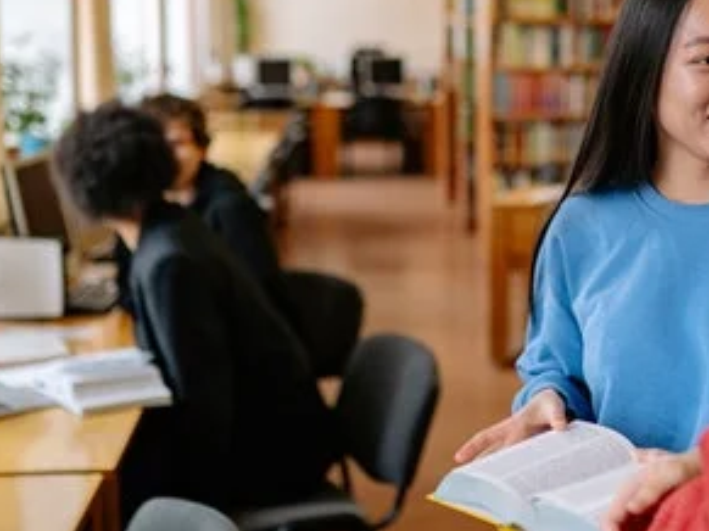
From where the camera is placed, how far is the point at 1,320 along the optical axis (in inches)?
159

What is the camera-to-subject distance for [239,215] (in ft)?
13.9

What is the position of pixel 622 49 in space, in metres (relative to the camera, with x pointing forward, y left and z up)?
(1.79, -0.33, 0.27)

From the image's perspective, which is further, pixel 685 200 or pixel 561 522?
pixel 685 200

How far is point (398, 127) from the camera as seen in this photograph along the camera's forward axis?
13.4 m

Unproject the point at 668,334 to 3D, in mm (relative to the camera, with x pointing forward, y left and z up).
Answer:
(1678, -366, -82)

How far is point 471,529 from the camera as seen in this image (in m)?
4.54

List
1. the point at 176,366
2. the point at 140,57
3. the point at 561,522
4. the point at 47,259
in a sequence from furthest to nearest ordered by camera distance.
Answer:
the point at 140,57, the point at 47,259, the point at 176,366, the point at 561,522

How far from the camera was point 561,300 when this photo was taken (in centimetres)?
184

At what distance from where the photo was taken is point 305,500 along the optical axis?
327 centimetres

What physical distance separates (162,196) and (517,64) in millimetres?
6062

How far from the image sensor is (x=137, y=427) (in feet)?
10.5

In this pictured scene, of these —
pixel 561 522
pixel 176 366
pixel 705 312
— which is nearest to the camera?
pixel 561 522

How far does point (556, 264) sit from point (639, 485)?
25.9 inches

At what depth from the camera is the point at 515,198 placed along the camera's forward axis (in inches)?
260

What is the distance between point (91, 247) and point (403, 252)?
13.7 feet

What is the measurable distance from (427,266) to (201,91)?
339 cm

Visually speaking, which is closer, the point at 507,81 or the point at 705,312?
the point at 705,312

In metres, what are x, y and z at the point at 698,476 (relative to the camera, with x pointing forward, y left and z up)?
(1.17, -0.28, -0.17)

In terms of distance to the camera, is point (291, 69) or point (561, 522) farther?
point (291, 69)

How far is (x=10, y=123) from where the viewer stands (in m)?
5.39

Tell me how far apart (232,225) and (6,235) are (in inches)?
28.6

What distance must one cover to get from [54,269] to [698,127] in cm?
262
